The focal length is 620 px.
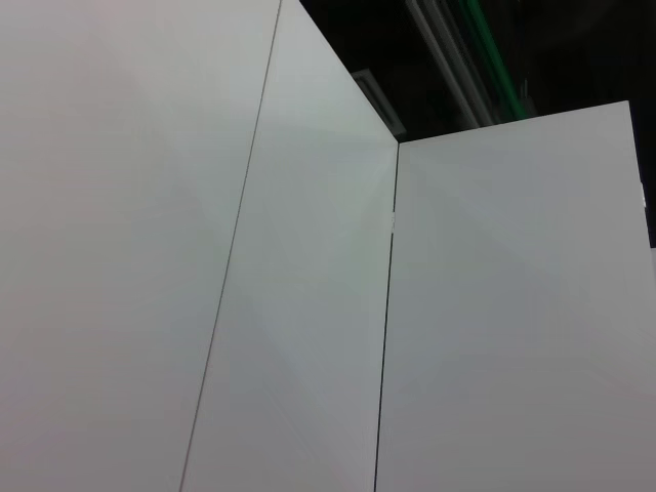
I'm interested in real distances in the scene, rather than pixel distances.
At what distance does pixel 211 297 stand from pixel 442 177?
660mm

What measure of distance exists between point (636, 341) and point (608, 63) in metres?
3.249

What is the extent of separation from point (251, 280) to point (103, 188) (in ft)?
0.753

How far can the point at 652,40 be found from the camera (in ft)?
11.231

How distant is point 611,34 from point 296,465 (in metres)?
3.479

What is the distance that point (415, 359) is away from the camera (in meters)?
1.023

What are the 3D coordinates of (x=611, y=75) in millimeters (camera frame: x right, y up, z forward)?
(1704, 1022, 3707)

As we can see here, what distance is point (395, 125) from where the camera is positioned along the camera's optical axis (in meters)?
3.998

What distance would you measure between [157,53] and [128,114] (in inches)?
3.67

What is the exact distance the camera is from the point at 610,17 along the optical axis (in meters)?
3.383

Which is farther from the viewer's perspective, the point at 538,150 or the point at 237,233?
the point at 538,150

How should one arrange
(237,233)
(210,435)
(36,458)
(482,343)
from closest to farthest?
(36,458) → (210,435) → (237,233) → (482,343)

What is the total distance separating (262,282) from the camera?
2.487 ft

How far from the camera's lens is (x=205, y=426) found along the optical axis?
2.040 feet

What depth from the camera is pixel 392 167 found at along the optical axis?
4.053 ft

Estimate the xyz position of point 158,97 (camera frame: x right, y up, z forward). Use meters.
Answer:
(-0.167, 0.155, 0.645)

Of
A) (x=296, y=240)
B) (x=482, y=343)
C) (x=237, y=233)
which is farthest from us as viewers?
(x=482, y=343)

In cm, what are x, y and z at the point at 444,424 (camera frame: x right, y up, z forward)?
(18.5, -26.5, 94.5)

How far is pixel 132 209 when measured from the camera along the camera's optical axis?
1.922 feet

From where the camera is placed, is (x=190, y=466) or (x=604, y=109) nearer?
(x=190, y=466)

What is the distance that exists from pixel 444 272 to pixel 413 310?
3.37 inches

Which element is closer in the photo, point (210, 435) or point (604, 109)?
point (210, 435)

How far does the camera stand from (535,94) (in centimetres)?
399.3
